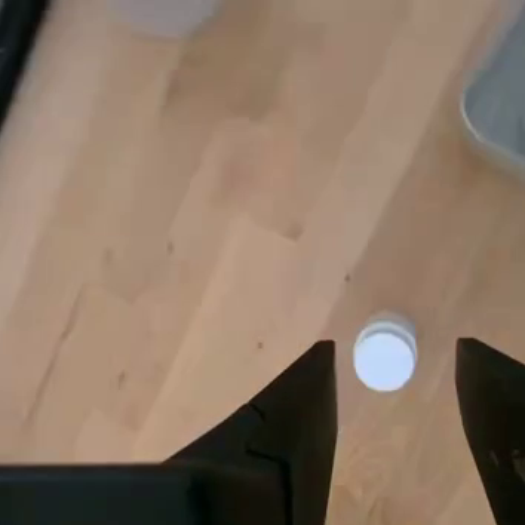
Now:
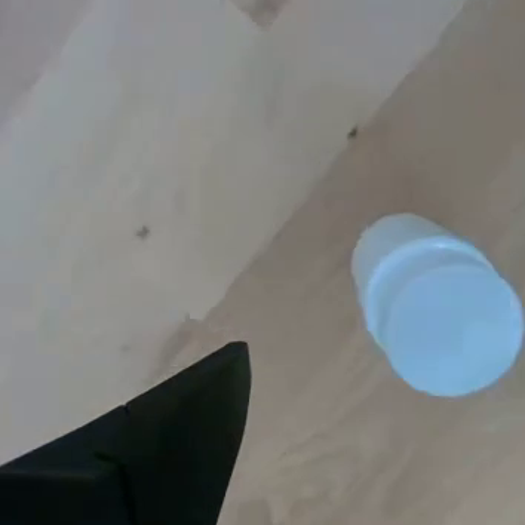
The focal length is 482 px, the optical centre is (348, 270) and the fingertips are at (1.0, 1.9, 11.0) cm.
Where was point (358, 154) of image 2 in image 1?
[353, 287]
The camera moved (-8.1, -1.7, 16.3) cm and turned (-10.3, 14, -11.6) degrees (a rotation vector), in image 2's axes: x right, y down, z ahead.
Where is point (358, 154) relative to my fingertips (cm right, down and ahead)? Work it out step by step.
Match in image 1: (353, 287)
Lens distortion: small
With the camera's turn undone = (353, 287) rotated by (10.3, -14, 11.6) degrees = (238, 188)
Parallax in x = 238 - 358 = -120 px
Pixels from centre = 238 - 348 = -110 px
Depth = (focal length * move right - pixels from centre * move ahead) / parallax = (482 * (-8.1) - (-110) * 16.3) / (-120) = (-3904.2 - (-1793)) / (-120) = -2111.2 / (-120) = 17.6 cm
Right of the camera = (x - centre x) * depth / focal length = (358 - 348) * 17.6 / 482 = 0.4 cm
Down from the camera = (y - centre y) * depth / focal length = (154 - 270) * 17.6 / 482 = -4.2 cm
From the fingertips = (right, down, depth) - fingertips = (0.4, -4.2, 17.6) - (1.0, 1.9, 11.0) = (-0.6, -6.1, 6.6) cm
Is that point where the fingertips would close? no
